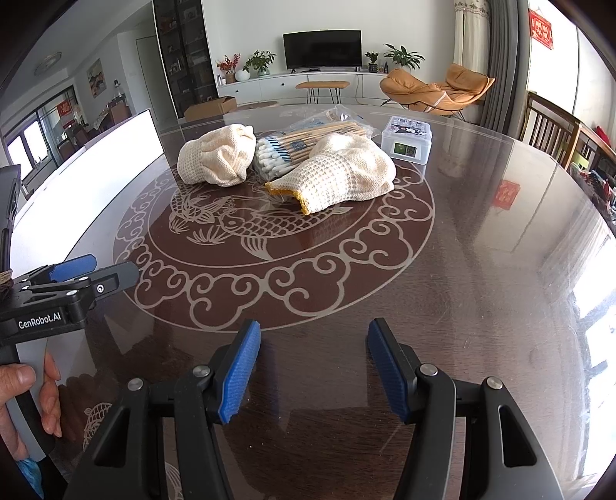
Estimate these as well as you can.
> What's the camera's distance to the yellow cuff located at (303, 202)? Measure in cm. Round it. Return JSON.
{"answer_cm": 16}
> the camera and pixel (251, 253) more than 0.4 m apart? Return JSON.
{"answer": false}
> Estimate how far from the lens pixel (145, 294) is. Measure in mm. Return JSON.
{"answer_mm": 154}
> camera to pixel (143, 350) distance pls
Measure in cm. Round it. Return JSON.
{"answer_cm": 12}
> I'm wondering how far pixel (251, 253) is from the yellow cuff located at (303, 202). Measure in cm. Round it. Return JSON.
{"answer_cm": 5}
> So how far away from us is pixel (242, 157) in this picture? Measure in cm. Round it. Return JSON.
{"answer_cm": 21}
